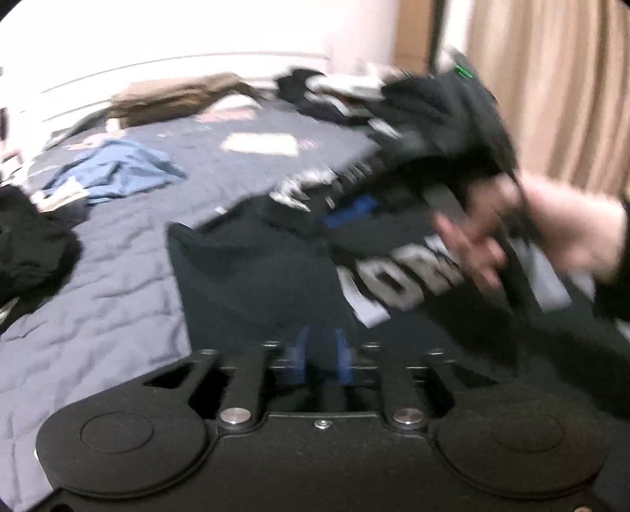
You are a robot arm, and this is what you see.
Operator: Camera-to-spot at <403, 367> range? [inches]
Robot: 3.4 inches
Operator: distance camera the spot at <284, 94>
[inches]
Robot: 56.7 inches
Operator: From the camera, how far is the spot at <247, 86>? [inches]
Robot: 50.8 inches
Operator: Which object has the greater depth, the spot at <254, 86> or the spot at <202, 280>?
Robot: the spot at <254, 86>
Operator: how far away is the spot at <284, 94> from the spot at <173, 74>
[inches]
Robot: 24.7 inches
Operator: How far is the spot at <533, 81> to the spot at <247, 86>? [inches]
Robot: 58.8 inches
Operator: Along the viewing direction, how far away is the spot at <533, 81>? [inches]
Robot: 39.6 inches
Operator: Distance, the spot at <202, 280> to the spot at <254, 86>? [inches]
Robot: 60.9 inches
